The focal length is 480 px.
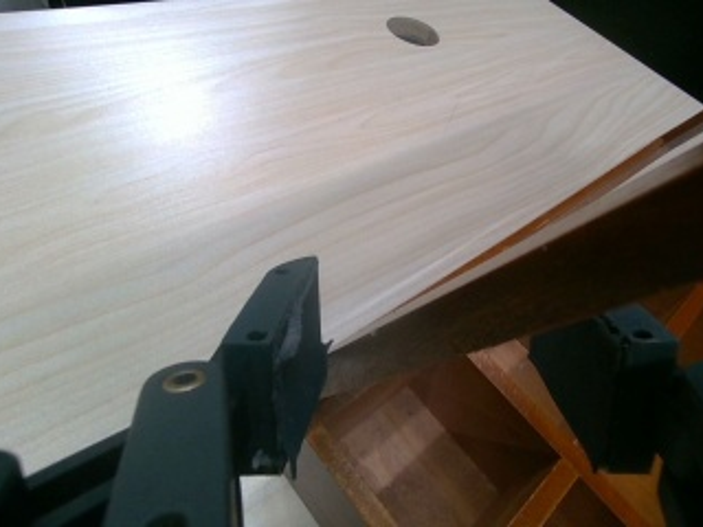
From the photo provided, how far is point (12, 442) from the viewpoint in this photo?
0.558 ft

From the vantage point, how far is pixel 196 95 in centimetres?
30.5

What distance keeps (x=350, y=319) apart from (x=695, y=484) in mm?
172

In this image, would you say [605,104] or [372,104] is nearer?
[372,104]

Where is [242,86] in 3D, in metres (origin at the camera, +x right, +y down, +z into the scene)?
(-0.071, -0.117, 0.320)

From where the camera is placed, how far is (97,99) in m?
0.284

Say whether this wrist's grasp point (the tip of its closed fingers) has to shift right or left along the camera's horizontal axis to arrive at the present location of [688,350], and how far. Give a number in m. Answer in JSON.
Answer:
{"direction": "right", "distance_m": 0.147}

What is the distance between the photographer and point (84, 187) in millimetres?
243

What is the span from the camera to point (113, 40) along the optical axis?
0.321 m

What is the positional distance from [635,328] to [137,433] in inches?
2.81

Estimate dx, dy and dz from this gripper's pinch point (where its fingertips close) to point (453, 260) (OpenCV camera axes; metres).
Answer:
(0.040, -0.009, 0.152)

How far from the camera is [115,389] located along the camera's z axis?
7.37 inches

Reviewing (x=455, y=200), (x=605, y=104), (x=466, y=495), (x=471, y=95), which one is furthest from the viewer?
(x=605, y=104)

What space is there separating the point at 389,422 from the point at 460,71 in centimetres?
31.4

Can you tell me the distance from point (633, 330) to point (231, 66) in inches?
12.74

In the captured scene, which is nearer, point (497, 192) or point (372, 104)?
point (497, 192)

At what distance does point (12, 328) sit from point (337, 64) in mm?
272

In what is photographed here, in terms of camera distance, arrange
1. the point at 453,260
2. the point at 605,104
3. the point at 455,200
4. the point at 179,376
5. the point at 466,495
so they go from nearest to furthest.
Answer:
the point at 179,376 < the point at 466,495 < the point at 453,260 < the point at 455,200 < the point at 605,104

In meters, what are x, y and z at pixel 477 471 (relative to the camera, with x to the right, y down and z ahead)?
(0.052, 0.085, 0.192)

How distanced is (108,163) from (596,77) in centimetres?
43.7

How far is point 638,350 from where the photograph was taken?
67 mm

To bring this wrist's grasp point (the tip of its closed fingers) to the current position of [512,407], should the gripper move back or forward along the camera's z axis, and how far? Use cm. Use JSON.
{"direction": "forward", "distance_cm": 4.5}

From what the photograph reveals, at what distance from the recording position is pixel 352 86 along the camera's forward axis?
348 millimetres

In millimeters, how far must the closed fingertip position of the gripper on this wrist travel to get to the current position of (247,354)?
51

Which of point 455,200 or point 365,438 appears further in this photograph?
point 455,200

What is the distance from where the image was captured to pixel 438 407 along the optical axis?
19.7 centimetres

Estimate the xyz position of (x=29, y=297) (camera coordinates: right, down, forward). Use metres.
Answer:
(-0.131, 0.014, 0.203)
